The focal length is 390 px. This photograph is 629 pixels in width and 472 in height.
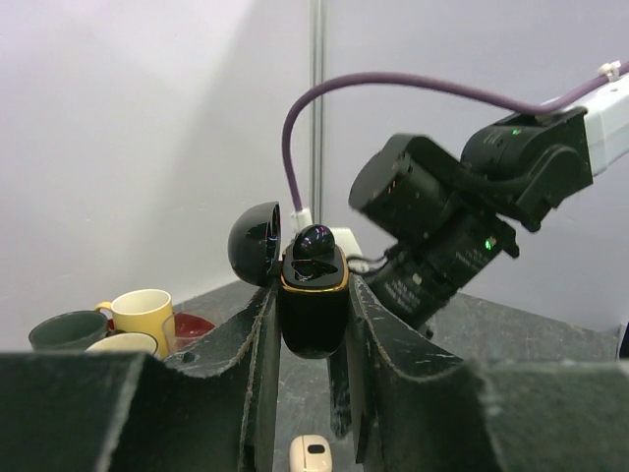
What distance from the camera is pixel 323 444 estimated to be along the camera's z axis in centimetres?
41.8

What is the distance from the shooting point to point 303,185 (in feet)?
3.46

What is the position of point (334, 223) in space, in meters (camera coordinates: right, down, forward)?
(0.040, -0.039, 1.078)

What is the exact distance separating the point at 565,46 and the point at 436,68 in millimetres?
234

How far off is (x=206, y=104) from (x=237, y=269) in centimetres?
74.2

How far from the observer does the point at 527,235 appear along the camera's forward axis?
0.77m

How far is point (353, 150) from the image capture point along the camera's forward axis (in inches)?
38.88

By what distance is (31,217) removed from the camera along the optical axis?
1.910ft

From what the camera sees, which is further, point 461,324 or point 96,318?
point 461,324

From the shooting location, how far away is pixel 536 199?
10.25 inches

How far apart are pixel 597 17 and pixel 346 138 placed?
54.2 cm

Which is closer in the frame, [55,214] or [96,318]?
[96,318]

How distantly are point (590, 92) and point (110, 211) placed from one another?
2.268 feet

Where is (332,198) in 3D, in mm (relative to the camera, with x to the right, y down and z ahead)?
(34, -108, 1063)

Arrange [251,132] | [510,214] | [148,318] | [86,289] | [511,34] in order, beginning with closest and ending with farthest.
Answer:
[510,214], [148,318], [86,289], [511,34], [251,132]

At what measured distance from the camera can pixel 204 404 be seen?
48 mm

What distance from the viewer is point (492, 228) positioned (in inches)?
10.81

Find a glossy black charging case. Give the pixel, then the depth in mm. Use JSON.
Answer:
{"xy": [313, 315], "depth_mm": 119}
